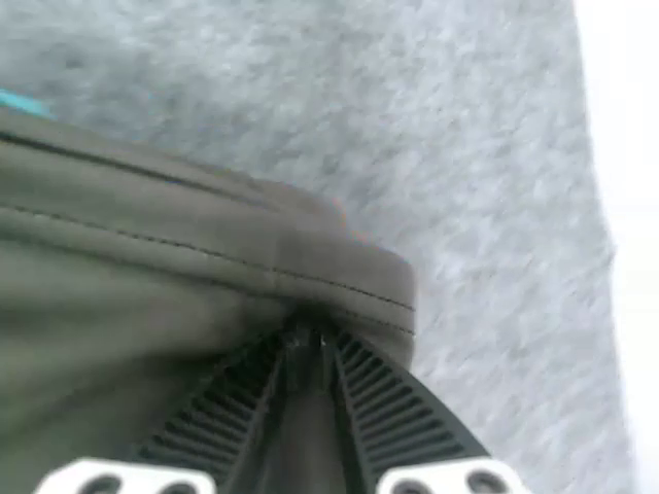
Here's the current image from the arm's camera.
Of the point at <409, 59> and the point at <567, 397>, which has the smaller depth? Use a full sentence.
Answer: For the point at <409, 59> versus the point at <567, 397>, closer to the camera is the point at <409, 59>.
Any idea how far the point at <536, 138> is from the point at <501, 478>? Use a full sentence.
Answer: The point at <536, 138> and the point at <501, 478> sit about 217 millimeters from each other.
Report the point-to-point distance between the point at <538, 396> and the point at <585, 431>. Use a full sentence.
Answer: The distance of the point at <538, 396> from the point at <585, 431> is about 45 millimeters.
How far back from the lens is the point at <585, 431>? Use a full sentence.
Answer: The image puts the point at <585, 431> at a depth of 260 millimeters.
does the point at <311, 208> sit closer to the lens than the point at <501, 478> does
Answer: no
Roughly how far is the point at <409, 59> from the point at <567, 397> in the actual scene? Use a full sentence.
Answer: distance from the point at <409, 59> to the point at <567, 397> is roughly 197 millimeters
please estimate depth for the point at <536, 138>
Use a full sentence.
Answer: The point at <536, 138> lies at roughly 251 millimeters from the camera.
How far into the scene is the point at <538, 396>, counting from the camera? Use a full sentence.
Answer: In camera coordinates, the point at <538, 396> has a depth of 243 millimeters.
